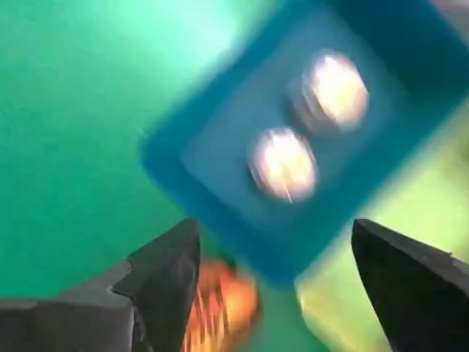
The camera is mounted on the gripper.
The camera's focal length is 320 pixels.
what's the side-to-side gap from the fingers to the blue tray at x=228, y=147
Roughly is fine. My estimate is 3 centimeters left.
